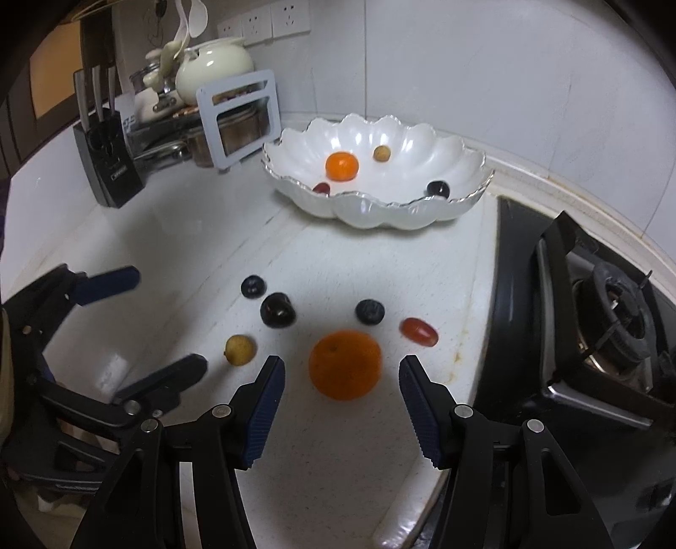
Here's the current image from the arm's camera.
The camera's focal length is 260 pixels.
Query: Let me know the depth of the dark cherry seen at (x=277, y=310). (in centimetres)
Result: 18.9
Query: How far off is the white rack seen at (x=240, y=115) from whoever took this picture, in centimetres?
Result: 37.5
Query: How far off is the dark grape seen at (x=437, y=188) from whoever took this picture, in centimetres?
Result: 28.7
